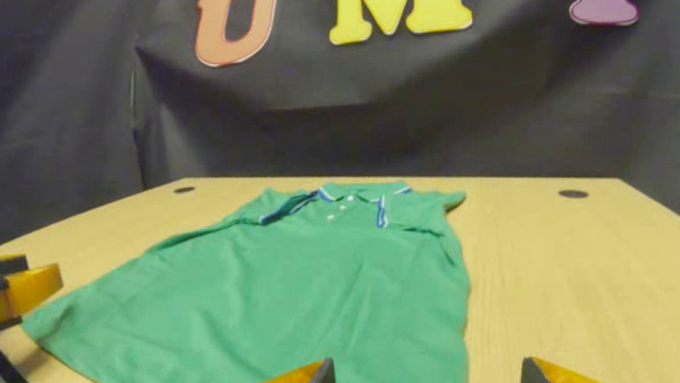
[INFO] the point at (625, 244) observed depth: 0.34 m.
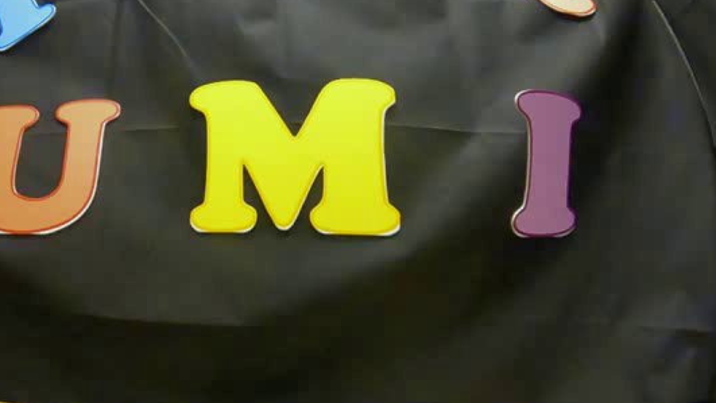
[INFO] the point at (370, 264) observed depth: 0.68 m.
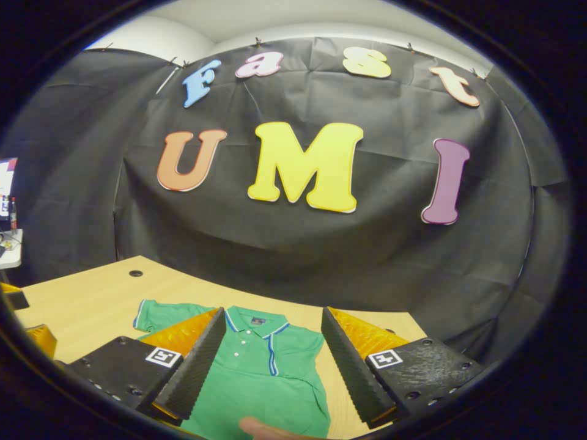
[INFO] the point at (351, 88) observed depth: 0.53 m.
